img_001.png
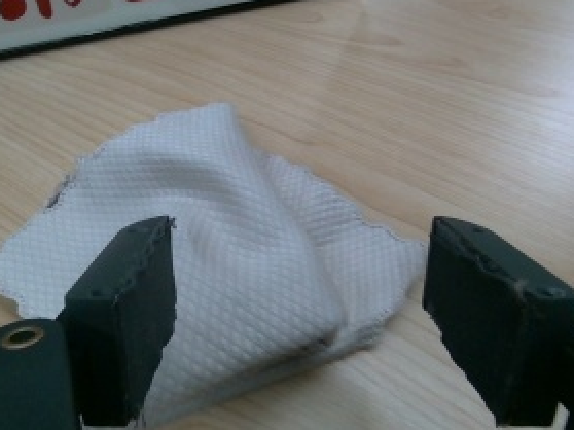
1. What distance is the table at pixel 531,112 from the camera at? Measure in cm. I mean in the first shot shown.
22.3
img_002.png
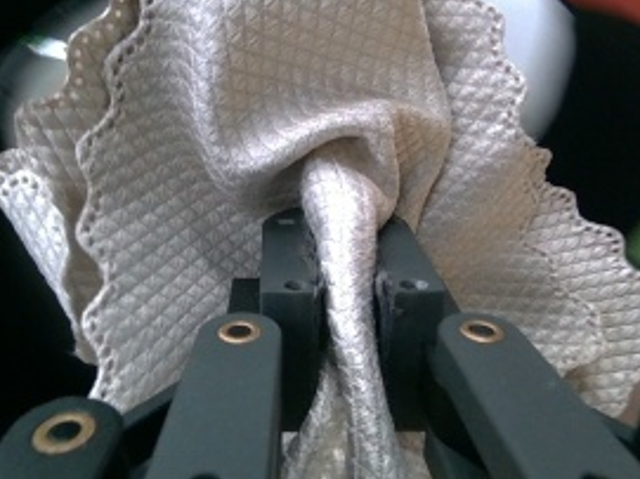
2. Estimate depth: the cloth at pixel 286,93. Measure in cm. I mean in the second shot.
9.2
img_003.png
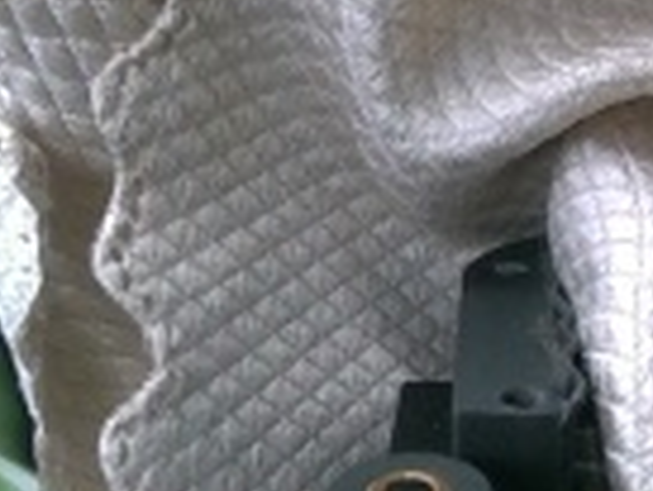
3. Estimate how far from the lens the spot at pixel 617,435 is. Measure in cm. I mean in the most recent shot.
7.7
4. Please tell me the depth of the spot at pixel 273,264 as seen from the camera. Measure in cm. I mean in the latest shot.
9.6
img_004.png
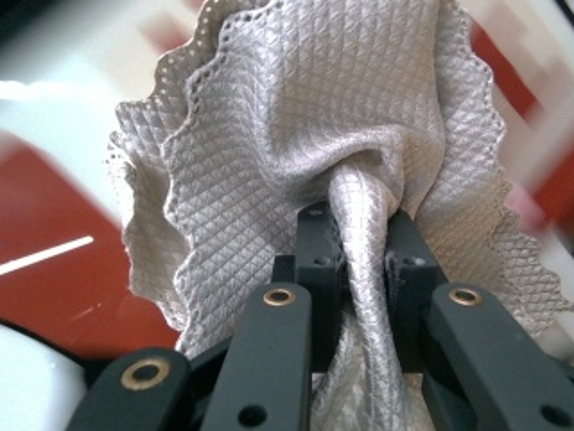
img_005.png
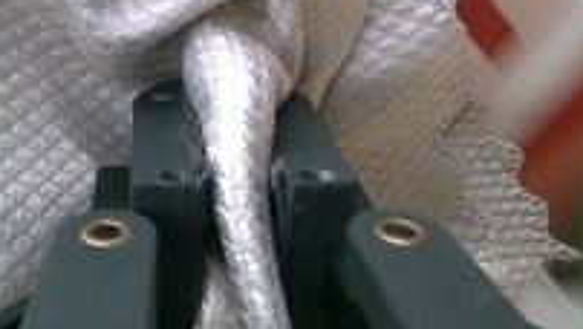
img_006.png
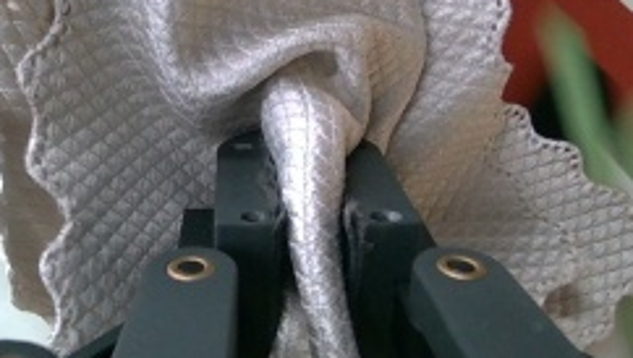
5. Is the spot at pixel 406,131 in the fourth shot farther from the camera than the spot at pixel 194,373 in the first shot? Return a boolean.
False
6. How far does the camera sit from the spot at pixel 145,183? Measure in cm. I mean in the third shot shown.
9.3
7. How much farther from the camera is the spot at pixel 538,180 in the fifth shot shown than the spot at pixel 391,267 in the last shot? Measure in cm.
8.7
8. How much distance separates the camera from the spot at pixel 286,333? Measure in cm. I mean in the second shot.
7.8
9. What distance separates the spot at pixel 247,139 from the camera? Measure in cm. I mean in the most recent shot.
9.6
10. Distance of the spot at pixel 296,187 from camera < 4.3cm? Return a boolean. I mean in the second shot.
False
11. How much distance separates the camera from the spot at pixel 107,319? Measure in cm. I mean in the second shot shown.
9.0
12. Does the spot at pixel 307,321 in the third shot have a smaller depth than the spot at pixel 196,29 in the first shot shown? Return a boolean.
True
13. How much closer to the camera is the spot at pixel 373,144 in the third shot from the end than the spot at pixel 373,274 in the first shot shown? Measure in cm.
8.4
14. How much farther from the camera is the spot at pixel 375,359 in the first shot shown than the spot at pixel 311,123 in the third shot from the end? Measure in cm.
6.4
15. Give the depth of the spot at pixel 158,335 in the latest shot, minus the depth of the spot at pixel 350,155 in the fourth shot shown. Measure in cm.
-3.1
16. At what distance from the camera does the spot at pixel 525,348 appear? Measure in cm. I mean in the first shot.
7.0
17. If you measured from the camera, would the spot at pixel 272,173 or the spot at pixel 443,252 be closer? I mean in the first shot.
spot at pixel 443,252
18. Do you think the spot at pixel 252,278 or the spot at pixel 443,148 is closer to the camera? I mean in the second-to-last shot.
spot at pixel 252,278
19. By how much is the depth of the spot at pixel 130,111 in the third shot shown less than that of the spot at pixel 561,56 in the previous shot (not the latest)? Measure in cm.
7.2
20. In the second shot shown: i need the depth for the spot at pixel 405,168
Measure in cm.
10.2
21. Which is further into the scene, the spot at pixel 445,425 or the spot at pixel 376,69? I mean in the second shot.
spot at pixel 376,69
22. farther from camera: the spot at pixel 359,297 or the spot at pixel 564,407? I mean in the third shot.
spot at pixel 359,297
